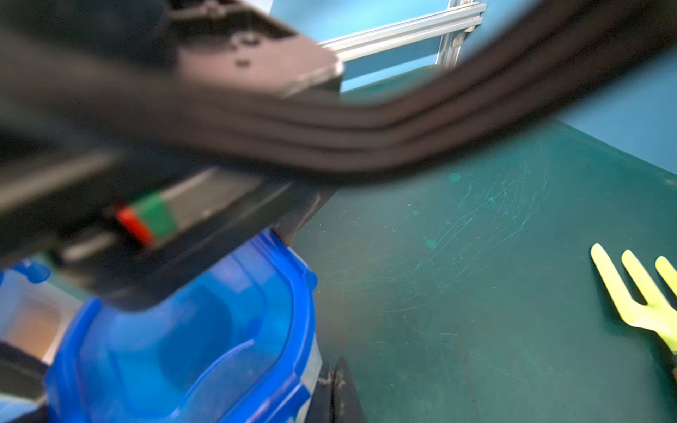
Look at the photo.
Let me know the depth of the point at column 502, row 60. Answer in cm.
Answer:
I'd estimate 4.1 cm.
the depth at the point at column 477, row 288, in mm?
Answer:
I'd estimate 227 mm.
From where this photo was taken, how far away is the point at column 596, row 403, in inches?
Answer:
About 6.8 in from the camera.
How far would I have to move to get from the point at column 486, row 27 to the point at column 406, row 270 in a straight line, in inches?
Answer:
19.9 in or so.
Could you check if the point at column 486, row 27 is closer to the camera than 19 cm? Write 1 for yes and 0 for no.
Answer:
0
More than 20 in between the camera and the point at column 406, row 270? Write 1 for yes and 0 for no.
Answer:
0
